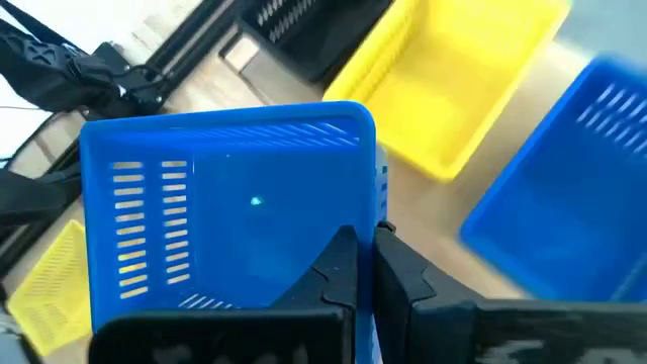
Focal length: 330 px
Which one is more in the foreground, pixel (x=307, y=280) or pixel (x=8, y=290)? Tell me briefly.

From the camera's viewpoint, the closer of pixel (x=307, y=280) and pixel (x=8, y=290) is pixel (x=307, y=280).

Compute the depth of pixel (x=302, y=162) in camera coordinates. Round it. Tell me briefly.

The distance from the camera to pixel (x=302, y=162) is 16 cm.

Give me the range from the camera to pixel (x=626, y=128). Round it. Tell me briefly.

From the lens, pixel (x=626, y=128) is about 24 cm away.

